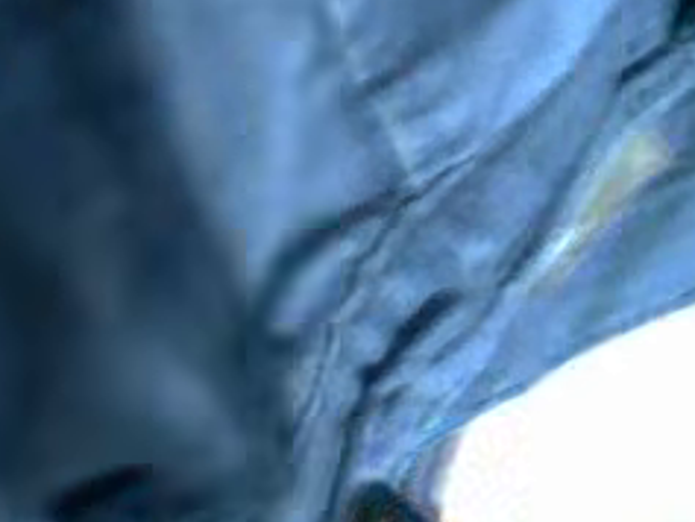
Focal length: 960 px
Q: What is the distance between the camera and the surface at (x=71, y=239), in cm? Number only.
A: 9.6
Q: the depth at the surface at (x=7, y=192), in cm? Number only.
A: 8.9
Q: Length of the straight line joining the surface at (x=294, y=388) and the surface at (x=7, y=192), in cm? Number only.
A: 5.6
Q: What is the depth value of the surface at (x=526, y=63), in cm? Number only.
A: 16.0
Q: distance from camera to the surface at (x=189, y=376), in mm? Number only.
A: 115
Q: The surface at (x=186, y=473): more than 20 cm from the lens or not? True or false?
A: False.
